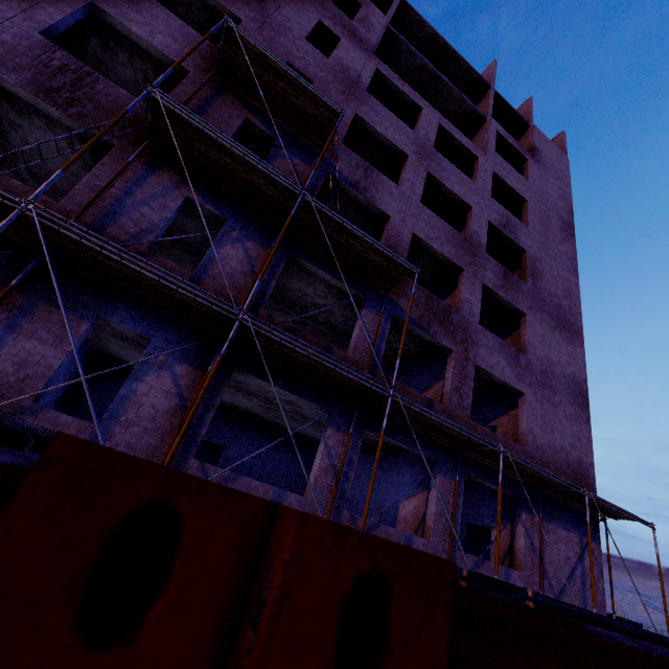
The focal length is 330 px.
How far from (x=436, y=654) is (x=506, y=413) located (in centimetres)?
1629

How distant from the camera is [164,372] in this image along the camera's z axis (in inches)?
296

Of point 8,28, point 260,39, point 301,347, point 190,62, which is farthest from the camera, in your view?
point 260,39

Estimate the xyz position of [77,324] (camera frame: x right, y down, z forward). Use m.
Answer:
(-5.37, -0.21, 7.00)

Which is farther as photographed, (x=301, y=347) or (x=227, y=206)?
(x=227, y=206)

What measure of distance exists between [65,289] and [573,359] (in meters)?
19.7

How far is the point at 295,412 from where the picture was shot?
12.4 meters

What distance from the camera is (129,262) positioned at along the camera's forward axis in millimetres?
6199

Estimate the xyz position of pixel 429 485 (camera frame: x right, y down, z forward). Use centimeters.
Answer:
(309, 494, 1094)

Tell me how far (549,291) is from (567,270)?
10.1ft

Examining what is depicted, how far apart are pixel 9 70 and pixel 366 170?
1031cm

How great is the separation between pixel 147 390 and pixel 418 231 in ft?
36.4

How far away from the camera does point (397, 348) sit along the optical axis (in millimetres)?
14367

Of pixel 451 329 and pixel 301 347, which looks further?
pixel 451 329

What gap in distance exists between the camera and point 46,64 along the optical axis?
835cm

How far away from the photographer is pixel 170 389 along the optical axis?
7.47 metres

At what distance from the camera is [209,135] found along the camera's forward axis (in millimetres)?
8203

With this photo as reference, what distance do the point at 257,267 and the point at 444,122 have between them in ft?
47.0

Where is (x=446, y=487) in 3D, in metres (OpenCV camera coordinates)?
(3.45, 4.71, 10.28)

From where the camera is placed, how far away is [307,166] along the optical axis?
11.6 m

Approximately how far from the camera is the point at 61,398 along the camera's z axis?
40.5 feet

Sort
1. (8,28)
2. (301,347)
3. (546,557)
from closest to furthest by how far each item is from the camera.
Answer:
1. (301,347)
2. (8,28)
3. (546,557)

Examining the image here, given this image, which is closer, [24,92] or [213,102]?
[24,92]
